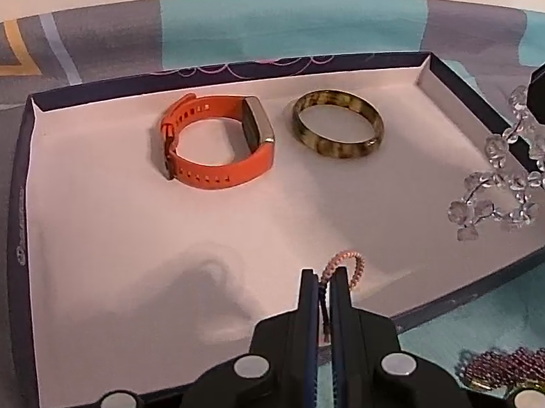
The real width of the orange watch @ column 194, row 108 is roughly 6.1cm.
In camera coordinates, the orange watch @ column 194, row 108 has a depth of 25.1cm.
